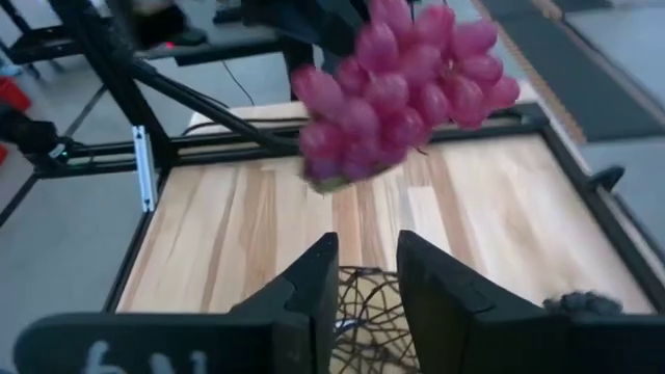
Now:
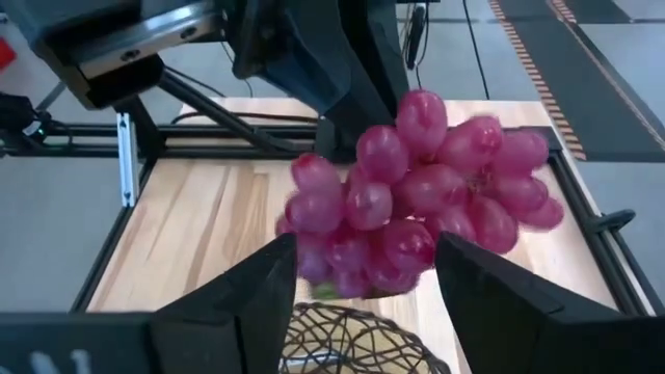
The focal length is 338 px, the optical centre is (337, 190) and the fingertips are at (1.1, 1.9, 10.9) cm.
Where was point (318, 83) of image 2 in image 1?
[308, 15]
